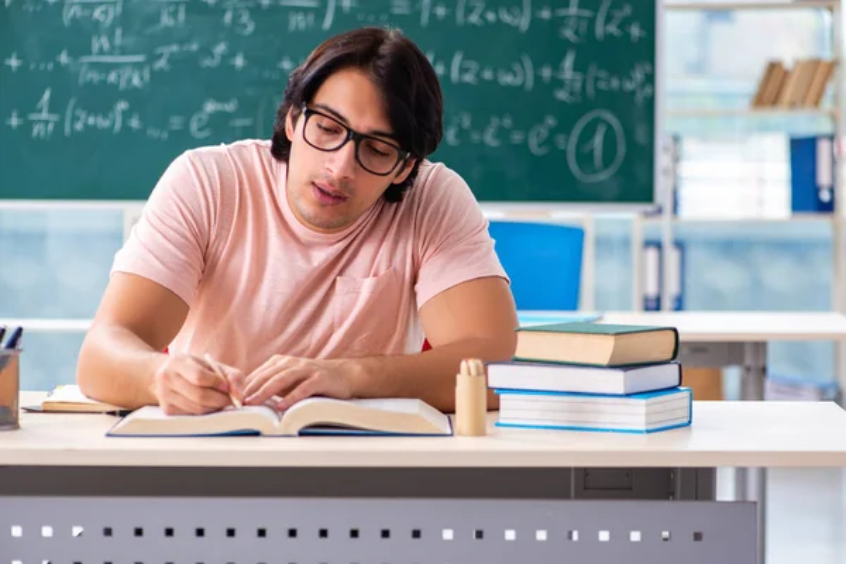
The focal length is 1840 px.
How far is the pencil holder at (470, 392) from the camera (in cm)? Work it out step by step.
Edges: (471, 358), (470, 436)
Physical size ≈ 9.0 cm
Size in pixels = √((471 − 470)² + (436 − 358)²) = 78 px
Depth = focal length × physical size / size in pixels = 1840 × 9.0 / 78 = 212.3 cm
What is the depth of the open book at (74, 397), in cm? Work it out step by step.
Edges: (22, 408), (127, 410)
Physical size ≈ 13.3 cm
Size in pixels = √((127 − 22)² + (410 − 408)²) = 105 px
Depth = focal length × physical size / size in pixels = 1840 × 13.3 / 105 = 233.1 cm
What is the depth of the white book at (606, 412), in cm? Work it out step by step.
Edges: (498, 412), (692, 410)
Physical size ≈ 22.8 cm
Size in pixels = √((692 − 498)² + (412 − 410)²) = 194 px
Depth = focal length × physical size / size in pixels = 1840 × 22.8 / 194 = 216.2 cm
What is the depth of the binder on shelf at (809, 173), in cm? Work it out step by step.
Edges: (812, 135), (813, 212)
Physical size ≈ 27.3 cm
Size in pixels = √((813 − 812)² + (212 − 135)²) = 77 px
Depth = focal length × physical size / size in pixels = 1840 × 27.3 / 77 = 652.4 cm
